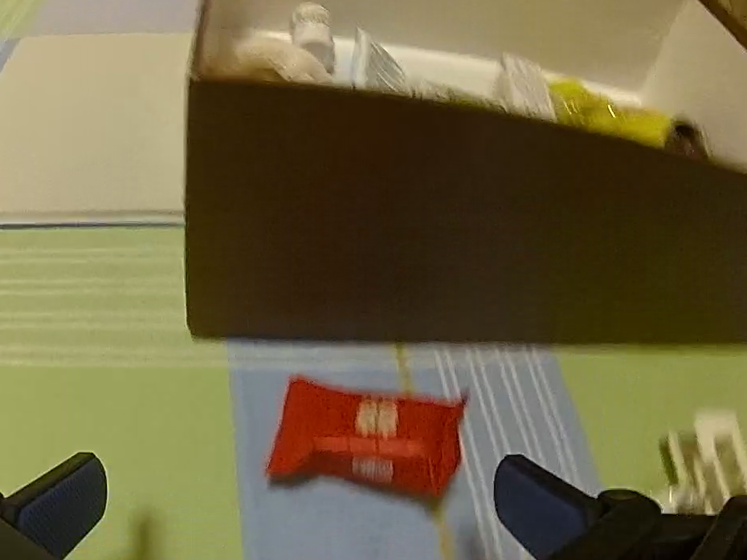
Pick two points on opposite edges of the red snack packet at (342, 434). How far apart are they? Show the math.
Physical size ≈ 6.3 cm
Endpoints: (279, 426), (459, 449)
Size in pixels = sqrt((459 - 279)^2 + (449 - 426)^2) = 181 px
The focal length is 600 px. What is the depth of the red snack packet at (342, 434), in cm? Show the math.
Distance = focal length * physical size / size in pixels = 600 * 6.3 / 181 = 20.9 cm
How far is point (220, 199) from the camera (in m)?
0.174
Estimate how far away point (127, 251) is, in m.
0.257
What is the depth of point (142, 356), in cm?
22.8
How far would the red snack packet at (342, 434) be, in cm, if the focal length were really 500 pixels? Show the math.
Distance = focal length * physical size / size in pixels = 500 * 6.3 / 181 = 17.4 cm
